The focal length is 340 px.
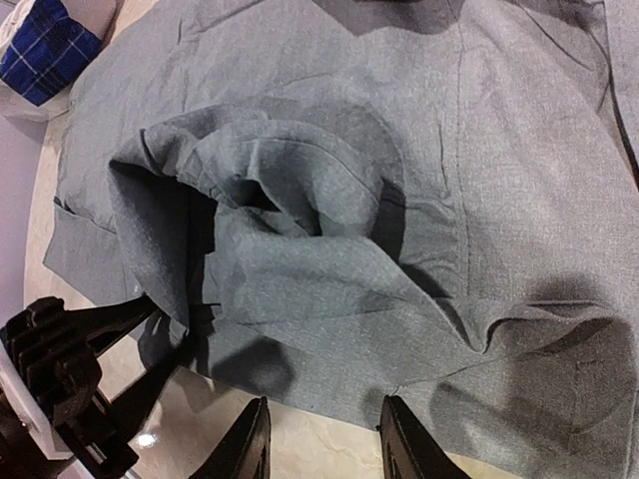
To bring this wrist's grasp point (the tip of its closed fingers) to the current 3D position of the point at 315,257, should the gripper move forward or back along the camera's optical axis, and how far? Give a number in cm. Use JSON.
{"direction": "forward", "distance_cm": 2.8}

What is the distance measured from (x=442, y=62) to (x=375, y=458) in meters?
0.186

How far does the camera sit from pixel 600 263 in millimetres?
82

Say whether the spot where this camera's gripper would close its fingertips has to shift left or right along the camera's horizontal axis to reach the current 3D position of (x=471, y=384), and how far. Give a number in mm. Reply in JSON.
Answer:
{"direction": "right", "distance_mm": 59}

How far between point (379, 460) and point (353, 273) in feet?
0.337

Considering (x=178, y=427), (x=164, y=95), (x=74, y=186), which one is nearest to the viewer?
(x=178, y=427)

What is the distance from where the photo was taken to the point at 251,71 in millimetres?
204

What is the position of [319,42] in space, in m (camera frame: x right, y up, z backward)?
(-0.001, 0.115, -0.178)

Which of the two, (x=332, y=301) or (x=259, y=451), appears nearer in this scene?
(x=259, y=451)

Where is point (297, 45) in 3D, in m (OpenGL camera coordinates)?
(-0.015, 0.119, -0.187)

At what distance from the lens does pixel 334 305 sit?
133 millimetres

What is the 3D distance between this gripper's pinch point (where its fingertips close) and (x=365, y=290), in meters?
0.047

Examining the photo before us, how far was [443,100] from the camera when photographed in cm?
11.6

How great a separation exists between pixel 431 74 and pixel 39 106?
0.571 metres

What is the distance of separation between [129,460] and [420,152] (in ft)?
0.650

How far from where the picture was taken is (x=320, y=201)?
11.8 cm

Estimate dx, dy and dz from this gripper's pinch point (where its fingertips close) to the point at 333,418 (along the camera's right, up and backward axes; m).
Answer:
(0.005, -0.039, -0.064)

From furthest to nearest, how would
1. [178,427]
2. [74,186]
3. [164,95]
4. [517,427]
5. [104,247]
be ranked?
[74,186] > [104,247] > [164,95] > [178,427] > [517,427]

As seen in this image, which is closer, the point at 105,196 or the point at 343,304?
the point at 343,304

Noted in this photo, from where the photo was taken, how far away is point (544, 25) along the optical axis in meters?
0.098

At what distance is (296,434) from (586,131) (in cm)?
19.5

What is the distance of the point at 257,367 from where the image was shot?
0.178 meters

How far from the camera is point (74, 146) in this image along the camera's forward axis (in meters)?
0.371

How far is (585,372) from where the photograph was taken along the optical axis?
8.8cm

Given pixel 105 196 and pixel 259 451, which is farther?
pixel 105 196

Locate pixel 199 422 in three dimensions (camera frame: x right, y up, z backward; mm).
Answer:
(-86, -130, -207)
